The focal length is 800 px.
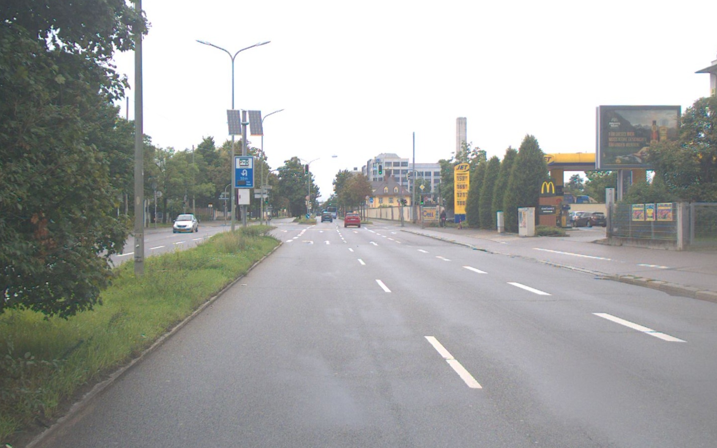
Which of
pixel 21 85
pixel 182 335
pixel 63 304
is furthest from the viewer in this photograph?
pixel 182 335

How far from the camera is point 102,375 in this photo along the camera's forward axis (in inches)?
267

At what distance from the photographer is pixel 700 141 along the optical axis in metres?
34.3

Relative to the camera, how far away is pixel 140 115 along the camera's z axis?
14.5 meters

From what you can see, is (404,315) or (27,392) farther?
(404,315)

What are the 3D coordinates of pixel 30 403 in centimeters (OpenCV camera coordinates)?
(-222, 116, 535)

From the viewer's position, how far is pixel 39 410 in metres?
5.44

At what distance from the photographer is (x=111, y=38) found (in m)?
6.98

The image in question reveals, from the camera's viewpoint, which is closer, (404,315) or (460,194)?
(404,315)

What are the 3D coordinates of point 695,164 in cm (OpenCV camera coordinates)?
(1371, -232, 3331)

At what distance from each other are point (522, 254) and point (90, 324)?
28.0 m

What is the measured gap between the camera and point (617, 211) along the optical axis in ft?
115

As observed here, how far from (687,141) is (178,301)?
2879 centimetres

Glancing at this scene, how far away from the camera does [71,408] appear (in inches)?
227

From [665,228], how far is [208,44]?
82.8 ft

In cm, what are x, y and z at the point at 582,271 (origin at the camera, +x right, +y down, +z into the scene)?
(677, 135, 2460)

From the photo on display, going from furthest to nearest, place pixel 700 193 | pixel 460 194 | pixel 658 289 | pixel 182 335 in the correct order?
pixel 460 194 > pixel 700 193 > pixel 658 289 > pixel 182 335

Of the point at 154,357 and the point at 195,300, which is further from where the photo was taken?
the point at 195,300

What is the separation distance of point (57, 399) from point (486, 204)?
2336 inches

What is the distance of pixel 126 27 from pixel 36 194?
1948 mm

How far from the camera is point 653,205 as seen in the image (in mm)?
33025

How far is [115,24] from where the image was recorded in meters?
6.10

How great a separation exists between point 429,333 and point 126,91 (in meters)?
5.42
